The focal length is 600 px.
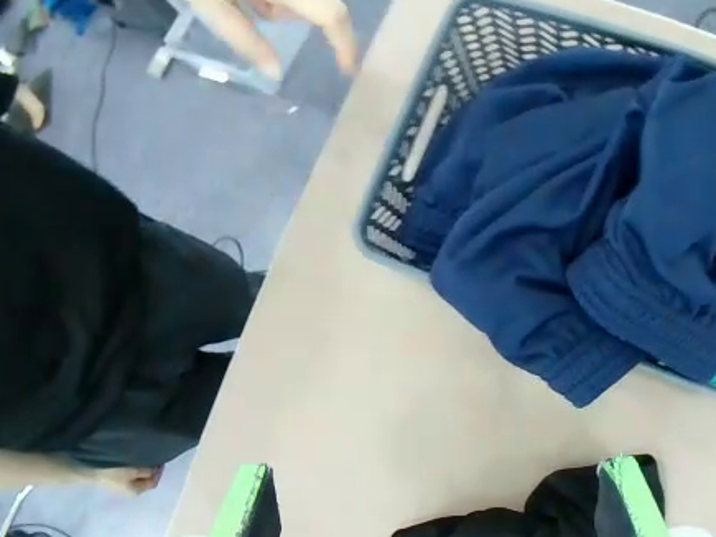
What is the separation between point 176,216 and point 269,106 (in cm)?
42.2

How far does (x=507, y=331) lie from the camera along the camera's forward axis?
0.33 meters

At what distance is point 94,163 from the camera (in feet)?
6.21

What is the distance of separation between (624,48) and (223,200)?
1425 millimetres

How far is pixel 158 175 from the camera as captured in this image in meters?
1.78

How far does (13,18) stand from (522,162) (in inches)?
111.77

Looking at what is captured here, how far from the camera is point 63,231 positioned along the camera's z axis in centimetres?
54.5

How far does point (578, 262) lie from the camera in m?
0.30

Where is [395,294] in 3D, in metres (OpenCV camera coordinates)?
(0.033, 0.022, 0.527)

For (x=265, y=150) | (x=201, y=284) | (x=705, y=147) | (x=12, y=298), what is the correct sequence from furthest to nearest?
1. (x=265, y=150)
2. (x=201, y=284)
3. (x=12, y=298)
4. (x=705, y=147)

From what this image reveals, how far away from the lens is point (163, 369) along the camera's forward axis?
0.69 meters

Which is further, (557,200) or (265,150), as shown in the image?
(265,150)

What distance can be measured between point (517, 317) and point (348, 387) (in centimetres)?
24.1

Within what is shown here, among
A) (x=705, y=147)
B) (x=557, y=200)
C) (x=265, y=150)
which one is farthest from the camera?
(x=265, y=150)

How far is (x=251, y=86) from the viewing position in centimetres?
172.5

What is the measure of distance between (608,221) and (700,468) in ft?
0.92

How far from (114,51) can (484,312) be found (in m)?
2.10

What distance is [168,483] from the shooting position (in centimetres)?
154.0

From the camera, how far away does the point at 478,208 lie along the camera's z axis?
326 mm

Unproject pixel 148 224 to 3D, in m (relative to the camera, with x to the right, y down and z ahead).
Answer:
(-0.253, -0.053, 0.693)

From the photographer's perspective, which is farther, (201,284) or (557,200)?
(201,284)

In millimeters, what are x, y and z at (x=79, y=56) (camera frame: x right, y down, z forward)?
(-1096, -818, 2060)

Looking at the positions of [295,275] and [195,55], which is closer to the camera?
[295,275]
